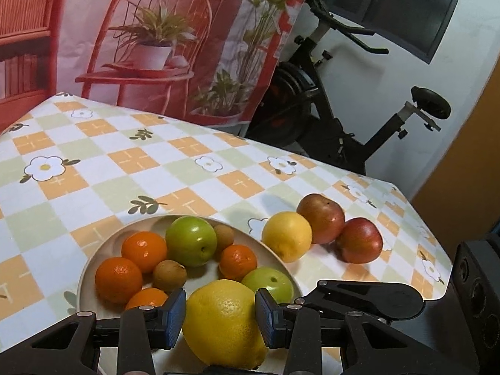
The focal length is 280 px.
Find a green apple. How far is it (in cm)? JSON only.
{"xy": [191, 240], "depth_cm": 24.3}
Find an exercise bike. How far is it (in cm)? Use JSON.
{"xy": [284, 119], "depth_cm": 138.8}
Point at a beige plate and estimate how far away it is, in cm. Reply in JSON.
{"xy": [179, 359], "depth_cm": 19.7}
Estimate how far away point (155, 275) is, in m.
0.22
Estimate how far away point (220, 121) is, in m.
1.25
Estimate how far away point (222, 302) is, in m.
0.15
